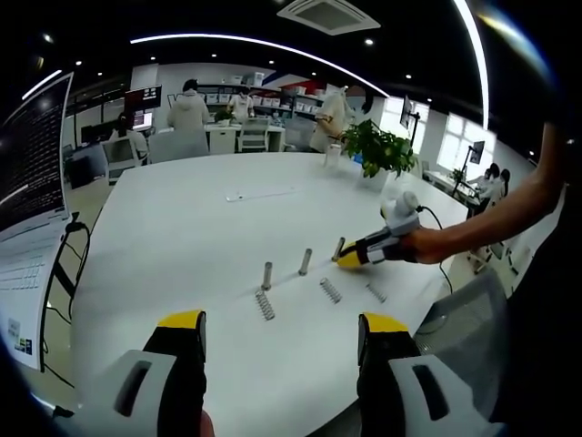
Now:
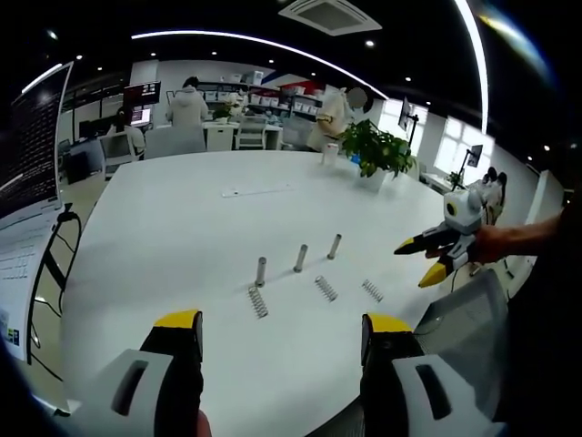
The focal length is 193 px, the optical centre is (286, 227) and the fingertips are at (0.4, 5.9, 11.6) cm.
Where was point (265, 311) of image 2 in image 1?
[272, 314]
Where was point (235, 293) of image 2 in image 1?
[241, 297]
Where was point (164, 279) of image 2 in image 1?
[170, 283]
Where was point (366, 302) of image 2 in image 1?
[370, 303]
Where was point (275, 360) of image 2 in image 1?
[281, 362]
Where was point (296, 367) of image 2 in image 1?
[300, 368]
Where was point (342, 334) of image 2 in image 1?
[345, 335]
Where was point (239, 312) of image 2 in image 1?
[246, 316]
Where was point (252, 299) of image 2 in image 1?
[259, 302]
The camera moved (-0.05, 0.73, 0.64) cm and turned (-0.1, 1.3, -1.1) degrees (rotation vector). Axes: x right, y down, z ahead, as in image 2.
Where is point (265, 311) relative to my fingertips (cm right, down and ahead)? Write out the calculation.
Match in image 1: (272, 314)
Lens distortion: small
With the camera's turn undone = (272, 314) rotated by (0.1, -1.3, 1.1) degrees = (266, 313)
Parallax in y = 313 - 311 = 2 px, too small to triangulate
Depth ~ 27.1 cm
Right of the camera ~ -3.1 cm
Down from the camera ~ 12.8 cm
From the fingertips = (right, down, depth) - fingertips = (-3.1, 12.8, 27.1) - (0.4, 5.9, 11.6) = (-3.5, 6.9, 15.5) cm
Between the fingers? no
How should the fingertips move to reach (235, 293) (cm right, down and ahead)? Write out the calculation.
Match in image 1: (241, 297)
Lens distortion: small
With the camera's turn undone = (241, 297) rotated by (0.1, -1.3, 1.1) degrees = (235, 296)
Parallax in y = 296 - 293 = 3 px, too small to triangulate
Depth ~ 28.9 cm
Right of the camera ~ -8.2 cm
Down from the camera ~ 10.7 cm
From the fingertips = (right, down, depth) - fingertips = (-8.2, 10.7, 28.9) - (0.4, 5.9, 11.6) = (-8.6, 4.8, 17.3) cm
Between the fingers? no
